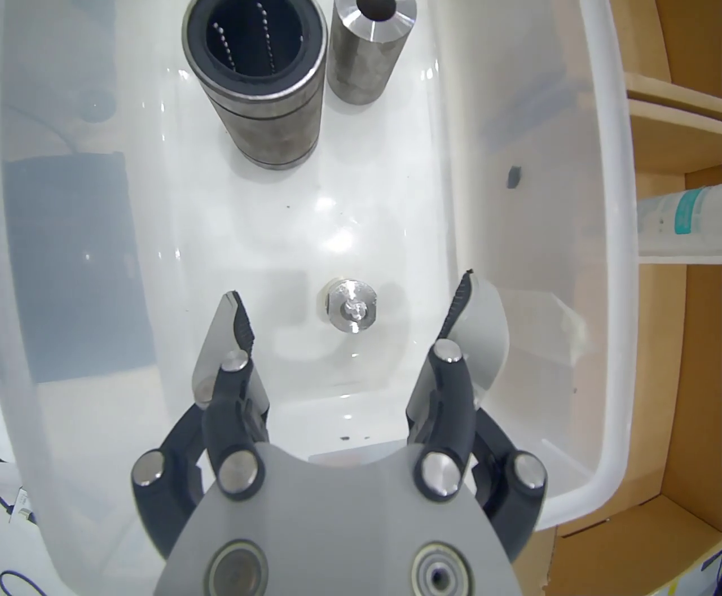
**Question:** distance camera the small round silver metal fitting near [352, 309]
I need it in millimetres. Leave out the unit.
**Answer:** 126

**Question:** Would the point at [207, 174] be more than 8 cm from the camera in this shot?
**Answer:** yes

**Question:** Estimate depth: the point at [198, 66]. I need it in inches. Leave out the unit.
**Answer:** 3.4

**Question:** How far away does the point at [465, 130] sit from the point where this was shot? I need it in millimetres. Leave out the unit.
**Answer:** 158

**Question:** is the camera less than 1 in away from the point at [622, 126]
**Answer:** no

